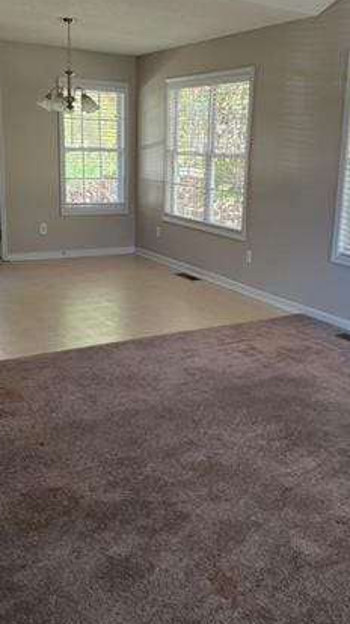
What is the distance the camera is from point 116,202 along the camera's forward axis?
747 cm

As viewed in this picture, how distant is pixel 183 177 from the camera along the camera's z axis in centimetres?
654

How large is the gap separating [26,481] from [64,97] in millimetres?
4369

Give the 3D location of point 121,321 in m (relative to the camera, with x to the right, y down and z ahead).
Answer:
(-0.43, 0.07, 4.67)

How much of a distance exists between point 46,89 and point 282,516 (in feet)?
19.1

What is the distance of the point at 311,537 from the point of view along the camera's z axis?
2.15 m

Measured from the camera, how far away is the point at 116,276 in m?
6.27

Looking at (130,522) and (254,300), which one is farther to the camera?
(254,300)

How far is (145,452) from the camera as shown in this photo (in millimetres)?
2704

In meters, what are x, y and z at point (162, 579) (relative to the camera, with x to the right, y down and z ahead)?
(-0.04, 0.87, 1.93)

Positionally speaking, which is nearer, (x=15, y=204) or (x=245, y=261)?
(x=245, y=261)

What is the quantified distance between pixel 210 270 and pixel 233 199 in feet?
2.80

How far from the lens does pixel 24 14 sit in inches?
191

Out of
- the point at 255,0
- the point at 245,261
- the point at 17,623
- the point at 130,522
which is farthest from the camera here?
the point at 245,261

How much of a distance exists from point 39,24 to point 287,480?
15.5 feet

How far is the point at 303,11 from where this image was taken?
14.2 ft

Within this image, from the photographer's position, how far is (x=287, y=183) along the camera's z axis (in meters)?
4.99

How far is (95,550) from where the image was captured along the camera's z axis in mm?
2070

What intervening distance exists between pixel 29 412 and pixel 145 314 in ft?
6.37

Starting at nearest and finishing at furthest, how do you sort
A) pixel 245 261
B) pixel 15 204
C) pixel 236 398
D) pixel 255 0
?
pixel 236 398 < pixel 255 0 < pixel 245 261 < pixel 15 204

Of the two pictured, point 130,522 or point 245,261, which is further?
point 245,261

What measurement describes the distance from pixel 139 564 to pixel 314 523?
27.0 inches

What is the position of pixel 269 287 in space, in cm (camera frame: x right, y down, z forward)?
(89, -24, 539)
